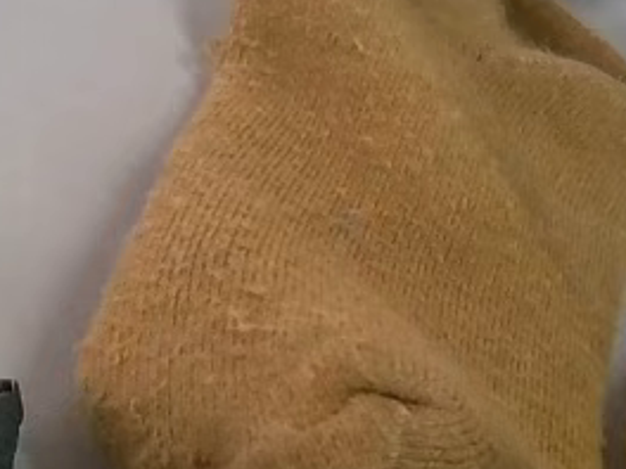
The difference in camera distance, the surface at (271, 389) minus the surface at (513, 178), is -0.06 meters.
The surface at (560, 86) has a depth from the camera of 0.19 meters.
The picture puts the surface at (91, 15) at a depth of 0.17 meters.
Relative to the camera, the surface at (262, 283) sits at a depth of 0.11 meters.
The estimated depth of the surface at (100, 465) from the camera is 0.10 meters.
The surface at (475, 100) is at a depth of 0.17 meters.
